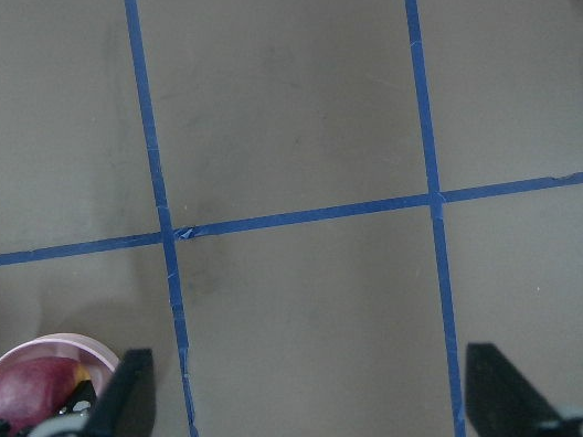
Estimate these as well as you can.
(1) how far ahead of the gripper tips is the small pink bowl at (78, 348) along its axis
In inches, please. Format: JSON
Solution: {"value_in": 9.4}
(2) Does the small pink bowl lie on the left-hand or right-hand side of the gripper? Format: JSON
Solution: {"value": "left"}
